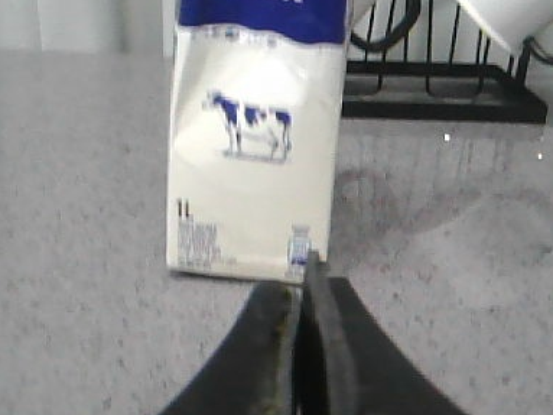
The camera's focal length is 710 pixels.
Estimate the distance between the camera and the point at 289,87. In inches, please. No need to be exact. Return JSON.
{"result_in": 11}
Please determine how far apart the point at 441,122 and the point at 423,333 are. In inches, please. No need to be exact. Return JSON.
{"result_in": 11}
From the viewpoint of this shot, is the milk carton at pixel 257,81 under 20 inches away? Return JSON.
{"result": true}
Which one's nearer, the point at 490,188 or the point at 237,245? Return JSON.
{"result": "point at 237,245"}
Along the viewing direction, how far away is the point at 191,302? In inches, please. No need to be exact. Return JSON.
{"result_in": 13}
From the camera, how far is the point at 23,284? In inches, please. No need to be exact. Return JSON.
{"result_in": 13}
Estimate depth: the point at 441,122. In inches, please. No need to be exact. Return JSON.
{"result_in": 22}
